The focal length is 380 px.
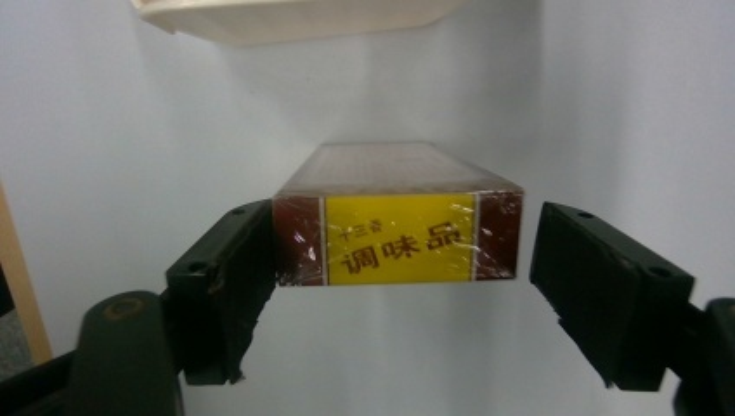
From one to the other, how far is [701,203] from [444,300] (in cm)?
16.1

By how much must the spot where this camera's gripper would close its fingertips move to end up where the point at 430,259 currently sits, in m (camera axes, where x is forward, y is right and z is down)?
(-0.021, 0.007, 0.006)

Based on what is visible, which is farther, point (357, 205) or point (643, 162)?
point (643, 162)

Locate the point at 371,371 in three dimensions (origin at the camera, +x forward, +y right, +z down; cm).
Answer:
(24.0, 0.3, 10.5)

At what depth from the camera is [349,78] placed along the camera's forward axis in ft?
0.65

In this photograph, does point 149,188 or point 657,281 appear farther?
point 149,188

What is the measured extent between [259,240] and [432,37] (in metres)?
0.16

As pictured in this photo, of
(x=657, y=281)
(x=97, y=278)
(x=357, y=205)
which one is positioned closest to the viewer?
(x=657, y=281)

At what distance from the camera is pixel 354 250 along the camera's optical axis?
9.1 cm

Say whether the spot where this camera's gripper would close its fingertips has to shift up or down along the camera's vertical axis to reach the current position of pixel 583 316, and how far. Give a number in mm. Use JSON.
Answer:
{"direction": "down", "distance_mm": 17}

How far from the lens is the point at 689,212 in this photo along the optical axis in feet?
0.72

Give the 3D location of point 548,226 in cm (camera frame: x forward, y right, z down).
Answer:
(9.6, 4.6, 0.5)

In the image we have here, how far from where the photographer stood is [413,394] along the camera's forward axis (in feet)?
0.80

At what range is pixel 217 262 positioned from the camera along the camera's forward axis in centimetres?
6.6

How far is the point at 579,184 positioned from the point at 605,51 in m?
0.07

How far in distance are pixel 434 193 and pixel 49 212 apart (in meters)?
0.23

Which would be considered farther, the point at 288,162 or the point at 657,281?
the point at 288,162

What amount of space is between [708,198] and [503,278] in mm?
210

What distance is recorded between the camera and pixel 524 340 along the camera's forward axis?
238 millimetres

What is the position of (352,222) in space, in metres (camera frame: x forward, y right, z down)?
(0.089, -0.003, 0.004)

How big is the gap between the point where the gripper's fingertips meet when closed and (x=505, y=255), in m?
0.03

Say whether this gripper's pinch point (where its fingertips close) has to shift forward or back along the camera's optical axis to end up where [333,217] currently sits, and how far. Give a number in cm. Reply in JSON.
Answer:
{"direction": "back", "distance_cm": 2.7}

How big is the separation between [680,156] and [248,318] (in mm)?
249

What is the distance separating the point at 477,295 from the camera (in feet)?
0.75

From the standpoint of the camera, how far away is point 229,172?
0.21 meters

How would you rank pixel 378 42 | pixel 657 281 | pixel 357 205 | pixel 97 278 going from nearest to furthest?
pixel 657 281 → pixel 357 205 → pixel 378 42 → pixel 97 278

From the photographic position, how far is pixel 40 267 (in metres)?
0.22
